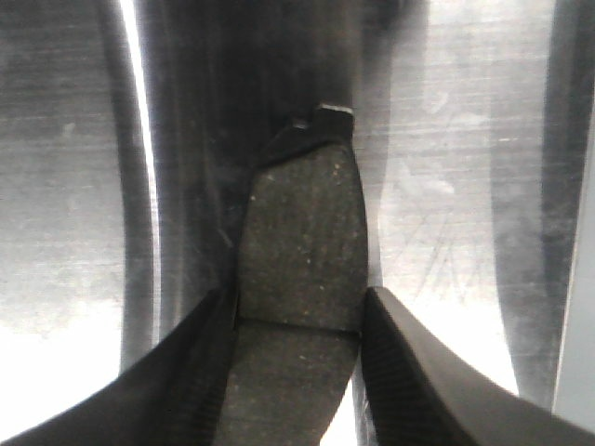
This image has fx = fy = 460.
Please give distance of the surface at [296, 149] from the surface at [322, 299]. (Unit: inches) approx 1.5 in
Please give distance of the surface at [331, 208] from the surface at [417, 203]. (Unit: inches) approx 1.2 in
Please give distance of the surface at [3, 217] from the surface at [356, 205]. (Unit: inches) approx 4.1 in
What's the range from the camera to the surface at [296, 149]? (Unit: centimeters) 11.0 cm, roughly.
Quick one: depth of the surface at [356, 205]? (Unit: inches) It's 4.3 in away.
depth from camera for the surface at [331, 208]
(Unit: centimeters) Maybe 10.9 cm.
